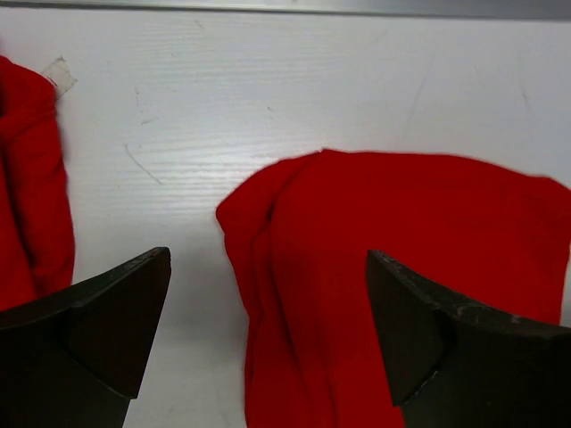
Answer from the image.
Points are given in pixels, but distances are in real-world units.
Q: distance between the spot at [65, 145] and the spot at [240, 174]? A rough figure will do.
roughly 0.13 m
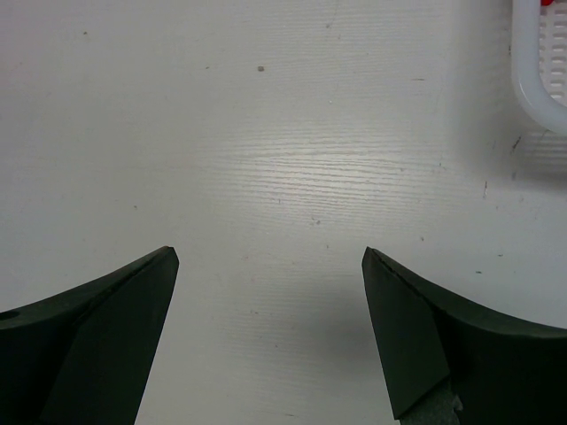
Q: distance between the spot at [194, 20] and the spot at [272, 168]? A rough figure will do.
roughly 0.17 m
